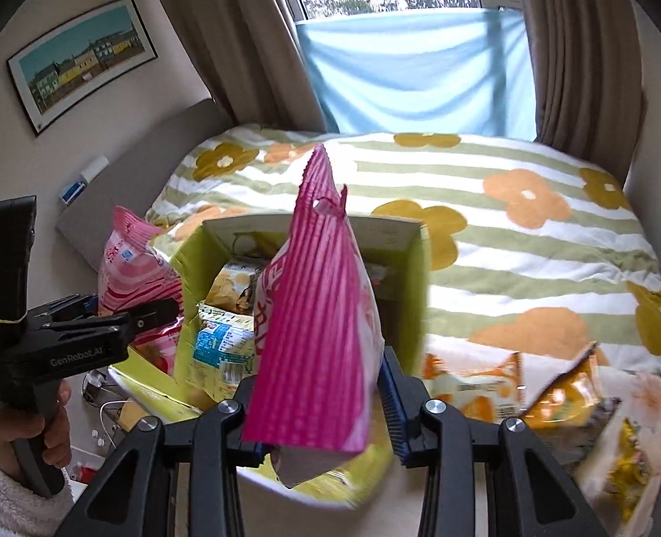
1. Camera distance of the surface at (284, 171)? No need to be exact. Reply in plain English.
From the lens, the surface at (284, 171) is about 96 cm away.
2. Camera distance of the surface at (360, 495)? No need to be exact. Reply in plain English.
From the lens, the surface at (360, 495) is about 12 cm away.
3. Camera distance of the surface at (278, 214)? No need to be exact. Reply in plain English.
From the lens, the surface at (278, 214) is about 30 cm away.
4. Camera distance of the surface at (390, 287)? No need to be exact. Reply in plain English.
From the lens, the surface at (390, 287) is about 29 cm away.
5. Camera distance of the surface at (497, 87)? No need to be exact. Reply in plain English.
From the lens, the surface at (497, 87) is about 84 cm away.
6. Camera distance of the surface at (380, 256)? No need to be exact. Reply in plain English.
From the lens, the surface at (380, 256) is about 28 cm away.
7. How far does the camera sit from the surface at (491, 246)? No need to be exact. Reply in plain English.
The camera's distance to the surface at (491, 246) comes out to 55 cm.
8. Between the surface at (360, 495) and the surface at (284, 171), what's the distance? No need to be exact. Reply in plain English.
The direct distance between the surface at (360, 495) and the surface at (284, 171) works out to 99 cm.
